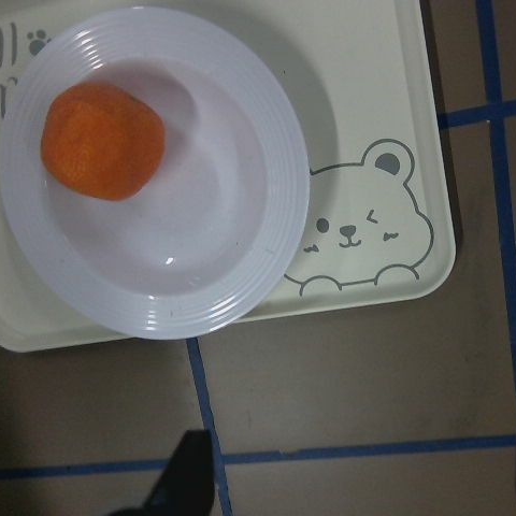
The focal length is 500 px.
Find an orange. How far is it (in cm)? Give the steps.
Pixel: (103, 139)
Edges: (82, 192), (123, 89)
Apparent span = sqrt((123 - 82)^2 + (192 - 89)^2) = 111 px
True span ≈ 7.2 cm
Depth = focal length * true span / apparent span = 500 * 7.2 / 111 = 32.4 cm
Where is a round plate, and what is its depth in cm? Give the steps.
Pixel: (170, 262)
Edges: (0, 173), (307, 173)
Apparent span = 307 - 0 = 307 px
True span ≈ 22.7 cm
Depth = focal length * true span / apparent span = 500 * 22.7 / 307 = 37.0 cm
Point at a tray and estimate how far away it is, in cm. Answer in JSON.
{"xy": [352, 70], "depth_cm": 33.4}
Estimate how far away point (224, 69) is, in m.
0.33
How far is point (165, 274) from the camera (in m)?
0.38
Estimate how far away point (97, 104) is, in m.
0.30
